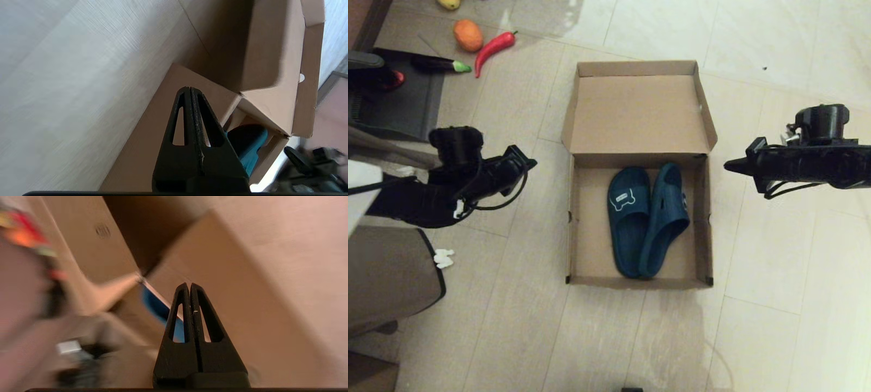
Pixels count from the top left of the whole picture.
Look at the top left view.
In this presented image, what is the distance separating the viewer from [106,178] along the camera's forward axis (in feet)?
0.944

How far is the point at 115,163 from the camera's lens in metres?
0.288

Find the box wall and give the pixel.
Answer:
(152, 136)

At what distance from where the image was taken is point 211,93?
0.229 meters

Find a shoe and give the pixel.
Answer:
(250, 148)
